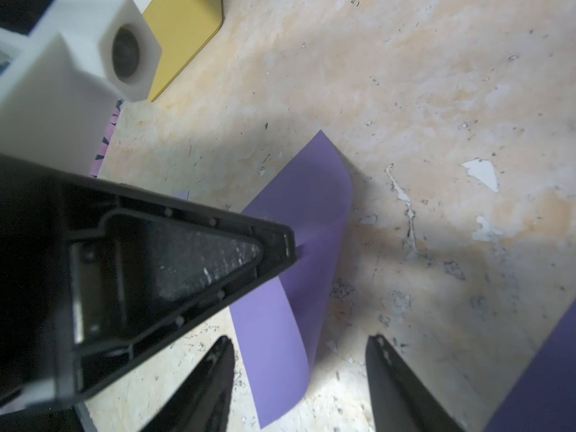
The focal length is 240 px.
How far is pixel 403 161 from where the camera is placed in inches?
5.89

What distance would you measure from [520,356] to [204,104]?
14.20 inches

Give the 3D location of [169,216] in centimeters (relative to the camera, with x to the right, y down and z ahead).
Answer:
(-3.4, 0.0, 7.1)

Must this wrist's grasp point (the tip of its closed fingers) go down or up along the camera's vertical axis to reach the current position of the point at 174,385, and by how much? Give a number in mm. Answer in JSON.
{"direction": "down", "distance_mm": 96}

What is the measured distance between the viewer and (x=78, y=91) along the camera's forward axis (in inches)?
3.32

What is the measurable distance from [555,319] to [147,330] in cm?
15.3

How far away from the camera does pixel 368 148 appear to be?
166 millimetres

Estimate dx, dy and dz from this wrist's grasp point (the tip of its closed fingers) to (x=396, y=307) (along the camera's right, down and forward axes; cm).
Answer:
(5.8, -0.1, 3.8)

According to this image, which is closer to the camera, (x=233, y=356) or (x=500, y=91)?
(x=233, y=356)

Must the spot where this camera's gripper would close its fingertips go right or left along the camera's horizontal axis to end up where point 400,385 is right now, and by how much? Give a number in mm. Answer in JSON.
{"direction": "right", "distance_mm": 29}

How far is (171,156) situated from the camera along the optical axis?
13.45 inches

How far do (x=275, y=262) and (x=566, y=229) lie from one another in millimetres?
126

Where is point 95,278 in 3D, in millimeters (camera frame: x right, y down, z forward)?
(-49, 15, 63)

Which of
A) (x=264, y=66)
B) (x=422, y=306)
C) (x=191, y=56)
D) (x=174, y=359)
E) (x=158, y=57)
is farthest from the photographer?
(x=191, y=56)

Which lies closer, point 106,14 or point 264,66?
point 106,14

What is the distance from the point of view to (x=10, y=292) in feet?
0.184

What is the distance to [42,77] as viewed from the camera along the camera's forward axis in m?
0.074

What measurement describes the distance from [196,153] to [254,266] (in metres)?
0.261

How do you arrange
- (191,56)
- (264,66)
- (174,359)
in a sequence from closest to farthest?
(174,359)
(264,66)
(191,56)

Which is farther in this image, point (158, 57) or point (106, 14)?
point (158, 57)

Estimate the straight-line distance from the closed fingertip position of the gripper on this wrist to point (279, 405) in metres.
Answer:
0.080

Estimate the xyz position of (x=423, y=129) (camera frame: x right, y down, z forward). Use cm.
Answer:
(8.4, -5.0, 14.7)

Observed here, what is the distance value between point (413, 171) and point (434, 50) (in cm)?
7.9

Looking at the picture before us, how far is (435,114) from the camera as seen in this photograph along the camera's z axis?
0.475 feet

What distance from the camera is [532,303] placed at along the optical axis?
0.103 metres

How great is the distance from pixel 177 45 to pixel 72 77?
0.344m

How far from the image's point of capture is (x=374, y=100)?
0.172 metres
